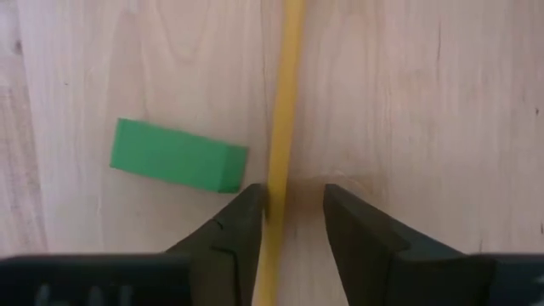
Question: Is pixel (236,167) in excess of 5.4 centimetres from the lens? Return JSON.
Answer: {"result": true}

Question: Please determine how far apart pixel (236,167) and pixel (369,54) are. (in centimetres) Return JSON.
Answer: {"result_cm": 6.1}

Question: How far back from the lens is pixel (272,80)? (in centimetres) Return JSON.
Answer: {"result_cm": 9.8}

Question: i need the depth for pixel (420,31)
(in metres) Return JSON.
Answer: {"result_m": 0.095}

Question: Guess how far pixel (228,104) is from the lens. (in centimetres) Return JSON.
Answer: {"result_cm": 10.0}

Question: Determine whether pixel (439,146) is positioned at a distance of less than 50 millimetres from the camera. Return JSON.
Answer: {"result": false}

